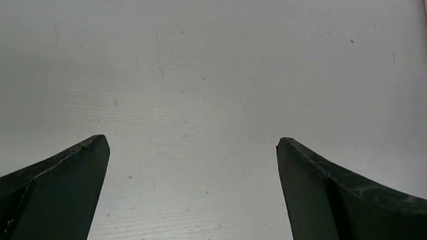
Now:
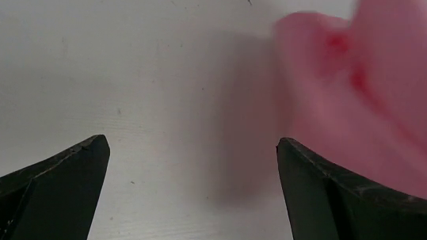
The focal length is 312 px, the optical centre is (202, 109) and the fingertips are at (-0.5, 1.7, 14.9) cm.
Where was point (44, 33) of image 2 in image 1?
[34, 17]
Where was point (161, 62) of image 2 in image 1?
[160, 50]
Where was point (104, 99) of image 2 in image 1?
[100, 89]
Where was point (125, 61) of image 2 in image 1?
[122, 49]
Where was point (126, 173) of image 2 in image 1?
[123, 168]
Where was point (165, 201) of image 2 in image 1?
[163, 196]
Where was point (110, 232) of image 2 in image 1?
[107, 228]
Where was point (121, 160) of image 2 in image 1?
[118, 154]
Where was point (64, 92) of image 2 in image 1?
[56, 82]
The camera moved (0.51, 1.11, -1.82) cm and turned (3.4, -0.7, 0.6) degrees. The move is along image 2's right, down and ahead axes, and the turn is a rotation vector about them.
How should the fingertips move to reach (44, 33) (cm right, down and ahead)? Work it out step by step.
Same point in image 1: (34, 17)
Lens distortion: small
Without the rotation = (34, 17) rotated by (-3.4, 0.7, -0.6) degrees = (41, 39)
Disparity in y = 39 − 33 = 6 px, too small to triangulate
Depth ≈ 33.4 cm
Right of the camera = (x − centre x) × depth ÷ focal length = (44 − 202) × 33.4 ÷ 312 = -16.9 cm
Down from the camera = (y − centre y) × depth ÷ focal length = (33 − 109) × 33.4 ÷ 312 = -8.1 cm
Offset = (right, down, depth) − fingertips = (-16.9, -8.1, 33.4) − (-0.5, 1.7, 14.9) = (-16.4, -9.8, 18.5) cm
If I closed now, would that point be between the fingertips? no
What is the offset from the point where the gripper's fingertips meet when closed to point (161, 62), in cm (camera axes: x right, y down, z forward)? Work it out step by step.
Same point in image 1: (160, 50)
Lens distortion: small
Without the rotation = (160, 50) rotated by (-3.4, 0.7, -0.6) degrees = (164, 69)
Disparity in y = 69 − 62 = 7 px, too small to triangulate
Depth ≈ 38.7 cm
Right of the camera = (x − centre x) × depth ÷ focal length = (161 − 202) × 38.7 ÷ 312 = -5.1 cm
Down from the camera = (y − centre y) × depth ÷ focal length = (62 − 109) × 38.7 ÷ 312 = -5.8 cm
Offset = (right, down, depth) − fingertips = (-5.1, -5.8, 38.7) − (-0.5, 1.7, 14.9) = (-4.6, -7.5, 23.8) cm
If I closed now, would that point be between the fingertips? no
